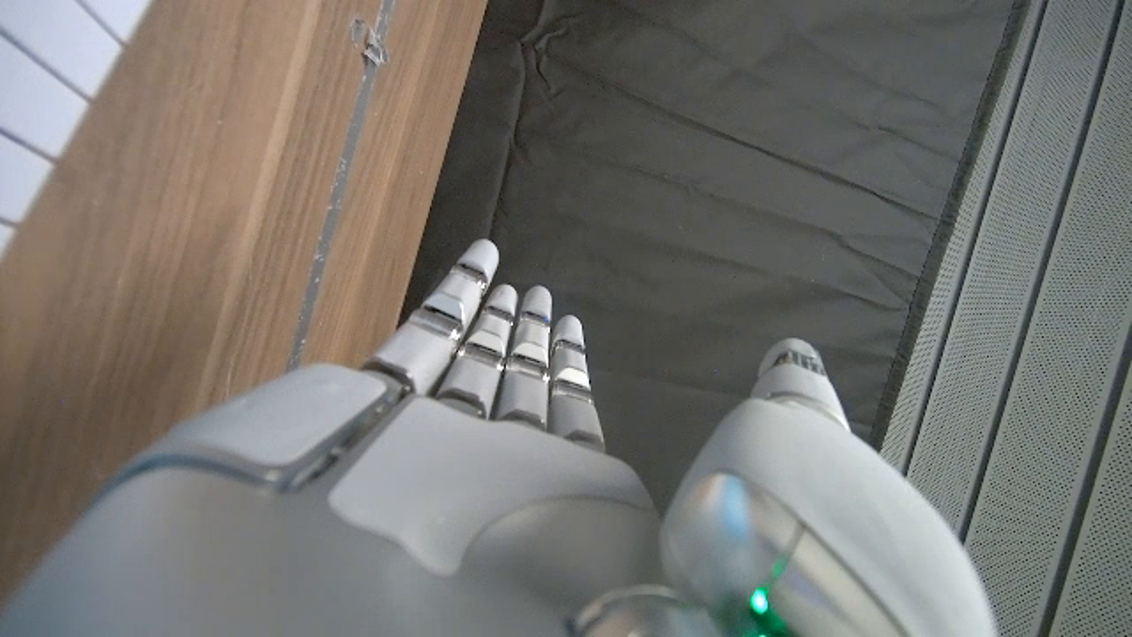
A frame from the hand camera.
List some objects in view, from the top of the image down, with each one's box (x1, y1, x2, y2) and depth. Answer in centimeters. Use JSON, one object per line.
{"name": "dark gray fabric sheet", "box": [407, 0, 1012, 506], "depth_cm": 62.5}
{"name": "perforated metal panel", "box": [909, 0, 1118, 529], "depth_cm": 119.9}
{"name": "perforated metal panel", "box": [881, 2, 1045, 471], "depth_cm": 130.4}

